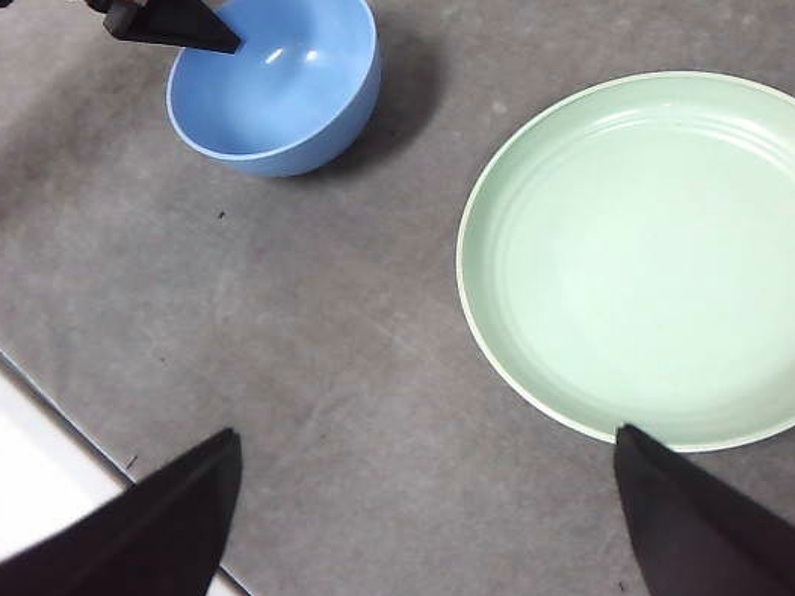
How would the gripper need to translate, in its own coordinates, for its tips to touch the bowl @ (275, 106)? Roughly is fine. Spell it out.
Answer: Left one hundred millimetres / up nineteen millimetres / forward three hundred fifty-eight millimetres.
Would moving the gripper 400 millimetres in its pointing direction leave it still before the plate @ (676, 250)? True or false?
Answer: False.
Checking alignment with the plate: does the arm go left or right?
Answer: Right.
